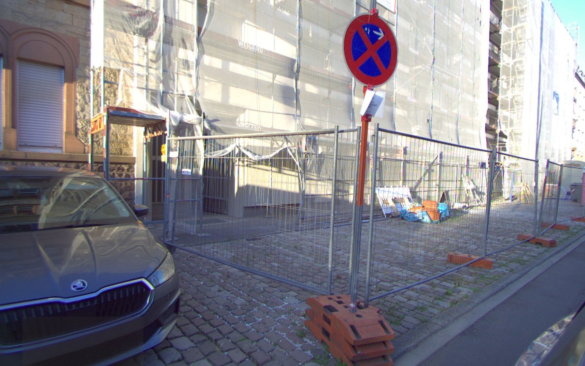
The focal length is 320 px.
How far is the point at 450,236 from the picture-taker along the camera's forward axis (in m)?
8.04

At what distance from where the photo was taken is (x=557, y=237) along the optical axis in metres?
8.59

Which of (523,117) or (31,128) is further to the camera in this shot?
(523,117)

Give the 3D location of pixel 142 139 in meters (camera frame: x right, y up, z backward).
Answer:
(-3.66, 1.01, -7.79)

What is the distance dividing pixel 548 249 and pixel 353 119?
615cm

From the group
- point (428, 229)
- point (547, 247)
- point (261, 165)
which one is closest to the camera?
point (547, 247)

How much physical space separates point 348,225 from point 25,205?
7151 mm

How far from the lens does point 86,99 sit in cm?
711

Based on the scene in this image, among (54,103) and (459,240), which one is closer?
(54,103)

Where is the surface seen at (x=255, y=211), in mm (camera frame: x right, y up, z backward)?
(-1166, -882, -10251)

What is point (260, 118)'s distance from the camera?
1011cm

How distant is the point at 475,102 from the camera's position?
21459 mm

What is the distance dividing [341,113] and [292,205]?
4.08m

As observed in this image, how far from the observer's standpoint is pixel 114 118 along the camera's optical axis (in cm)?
649

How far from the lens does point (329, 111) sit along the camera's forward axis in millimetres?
12220

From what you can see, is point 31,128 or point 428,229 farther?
point 428,229

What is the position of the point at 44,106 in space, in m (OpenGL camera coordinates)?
(-5.29, 1.57, -6.77)

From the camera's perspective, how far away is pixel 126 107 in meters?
6.31

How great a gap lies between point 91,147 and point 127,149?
3.35ft

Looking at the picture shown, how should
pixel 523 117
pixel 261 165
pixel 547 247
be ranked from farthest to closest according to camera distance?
1. pixel 523 117
2. pixel 261 165
3. pixel 547 247

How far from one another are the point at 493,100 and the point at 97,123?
79.4 ft

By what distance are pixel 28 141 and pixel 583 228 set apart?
1513cm

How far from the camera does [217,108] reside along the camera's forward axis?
930 cm
